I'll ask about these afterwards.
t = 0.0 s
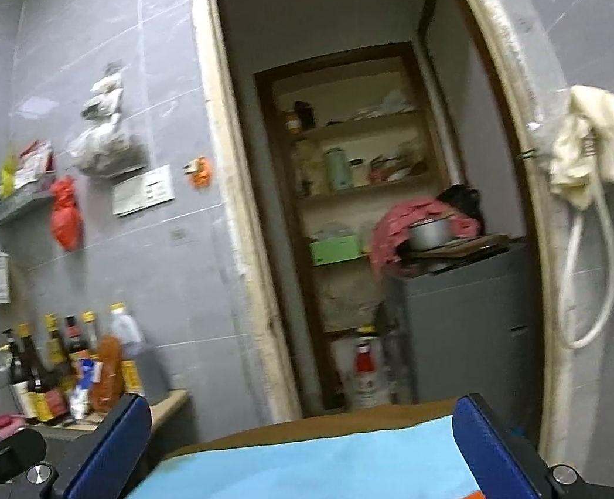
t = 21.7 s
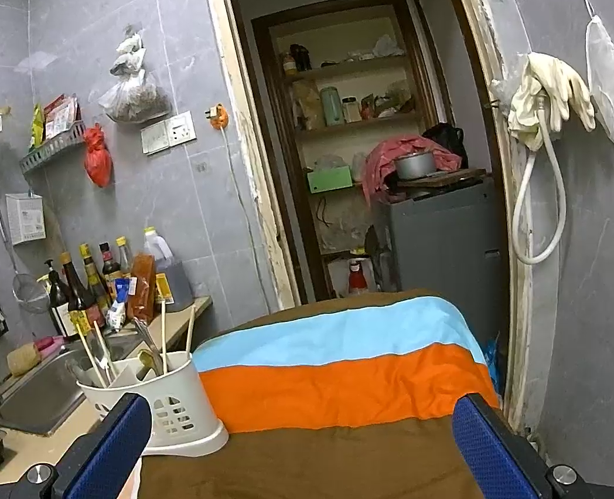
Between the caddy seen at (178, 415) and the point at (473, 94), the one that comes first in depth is the caddy seen at (178, 415).
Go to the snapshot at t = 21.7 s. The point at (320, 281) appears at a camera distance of 2.35 meters.
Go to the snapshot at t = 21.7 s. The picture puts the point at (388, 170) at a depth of 1.90 meters.
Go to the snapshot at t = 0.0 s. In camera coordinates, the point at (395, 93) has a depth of 1.99 meters.
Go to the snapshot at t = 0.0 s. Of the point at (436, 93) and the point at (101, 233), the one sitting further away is the point at (436, 93).
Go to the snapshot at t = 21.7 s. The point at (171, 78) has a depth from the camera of 0.92 meters.
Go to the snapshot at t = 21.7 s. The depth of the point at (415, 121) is 2.14 meters.
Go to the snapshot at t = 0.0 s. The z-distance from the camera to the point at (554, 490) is 0.05 meters.
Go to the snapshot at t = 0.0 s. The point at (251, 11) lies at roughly 1.86 meters from the camera.
